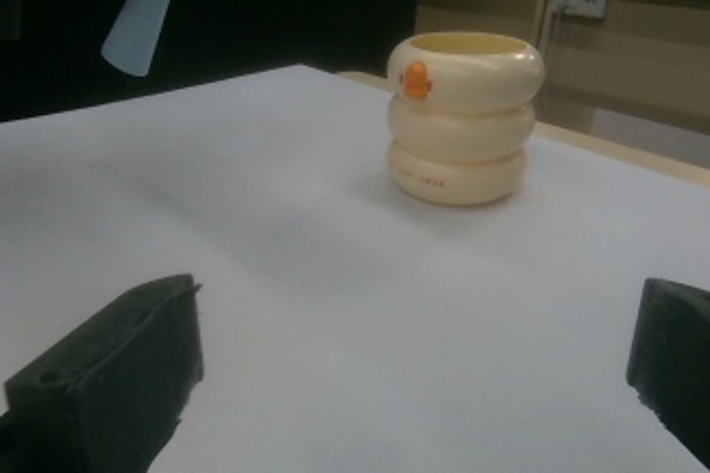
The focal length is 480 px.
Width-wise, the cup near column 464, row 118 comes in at 3.8 inches.
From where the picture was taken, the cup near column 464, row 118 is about 11.6 inches away.
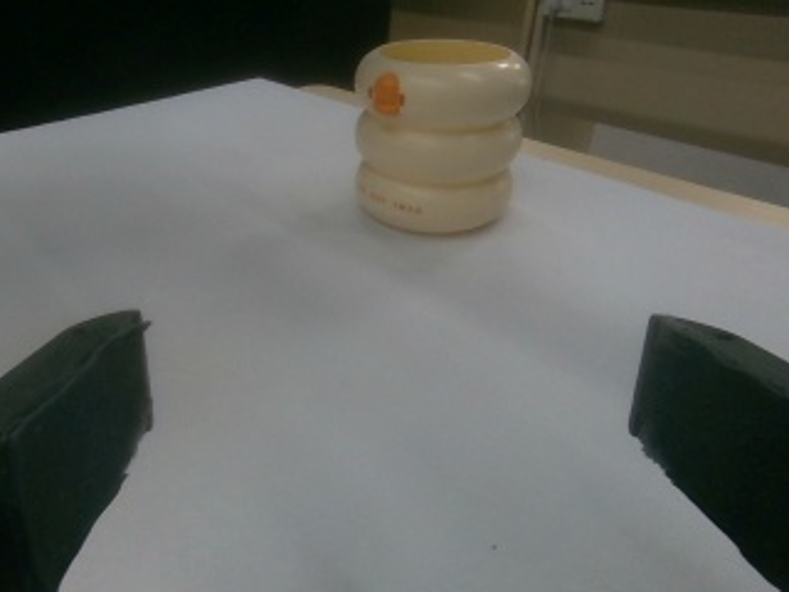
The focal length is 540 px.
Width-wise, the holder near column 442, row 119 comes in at 3.8 inches.
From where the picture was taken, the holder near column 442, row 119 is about 11.4 inches away.
